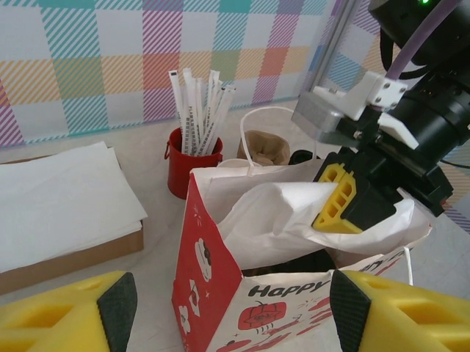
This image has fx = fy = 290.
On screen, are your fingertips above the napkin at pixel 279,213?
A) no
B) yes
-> A
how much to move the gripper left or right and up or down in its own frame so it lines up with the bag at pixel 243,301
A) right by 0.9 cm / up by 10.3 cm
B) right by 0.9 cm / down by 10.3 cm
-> B
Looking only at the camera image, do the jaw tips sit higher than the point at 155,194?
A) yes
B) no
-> B
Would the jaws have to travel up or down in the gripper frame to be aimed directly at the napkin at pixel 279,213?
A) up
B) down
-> B
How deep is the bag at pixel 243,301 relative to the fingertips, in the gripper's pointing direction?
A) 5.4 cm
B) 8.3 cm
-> B
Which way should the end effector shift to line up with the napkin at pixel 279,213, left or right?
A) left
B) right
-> B
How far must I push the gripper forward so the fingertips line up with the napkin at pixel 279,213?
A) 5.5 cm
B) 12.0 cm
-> B
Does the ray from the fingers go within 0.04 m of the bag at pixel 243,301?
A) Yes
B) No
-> B
